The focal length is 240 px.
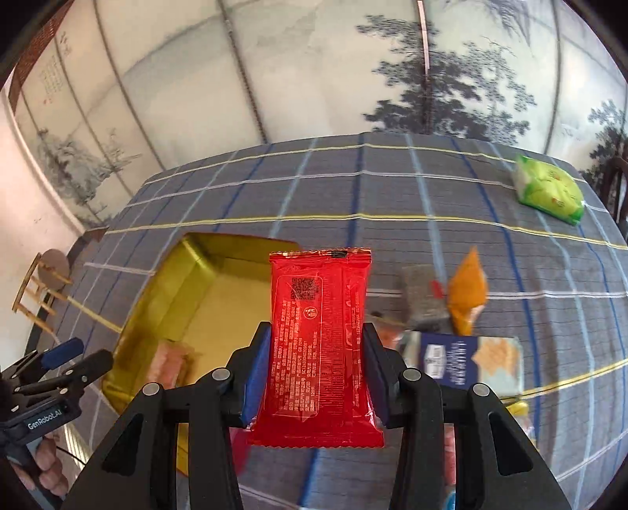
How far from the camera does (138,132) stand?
67.1 cm

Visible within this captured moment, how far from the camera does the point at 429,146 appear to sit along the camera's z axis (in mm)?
402

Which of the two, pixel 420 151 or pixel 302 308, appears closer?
pixel 302 308

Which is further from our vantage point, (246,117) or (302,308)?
(246,117)

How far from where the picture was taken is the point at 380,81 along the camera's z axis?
0.466 metres

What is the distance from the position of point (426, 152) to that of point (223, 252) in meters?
0.396

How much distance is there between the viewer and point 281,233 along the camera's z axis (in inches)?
12.46

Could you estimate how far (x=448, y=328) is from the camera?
0.194m

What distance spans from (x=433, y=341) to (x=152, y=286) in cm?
29.7

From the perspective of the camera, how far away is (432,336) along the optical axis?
18.1cm

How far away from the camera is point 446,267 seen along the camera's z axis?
9.32 inches

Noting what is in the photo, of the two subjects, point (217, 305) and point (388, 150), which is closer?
point (217, 305)

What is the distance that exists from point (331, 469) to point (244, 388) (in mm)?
145

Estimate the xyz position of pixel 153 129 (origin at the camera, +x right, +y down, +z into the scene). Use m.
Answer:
(-0.618, -0.523, 0.662)

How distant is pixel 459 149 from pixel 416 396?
0.498 meters

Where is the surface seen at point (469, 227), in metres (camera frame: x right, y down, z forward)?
(0.199, -0.050, 0.263)

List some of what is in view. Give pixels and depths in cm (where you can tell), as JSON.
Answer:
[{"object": "grey packet", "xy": [422, 297], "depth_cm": 19.5}, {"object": "green bag", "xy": [550, 188]}, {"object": "blue cracker packet", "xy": [471, 360], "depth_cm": 16.0}, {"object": "red snack packet", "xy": [318, 337], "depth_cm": 11.4}, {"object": "orange packet", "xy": [466, 290], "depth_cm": 18.0}]

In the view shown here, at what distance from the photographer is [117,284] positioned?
33.4 centimetres
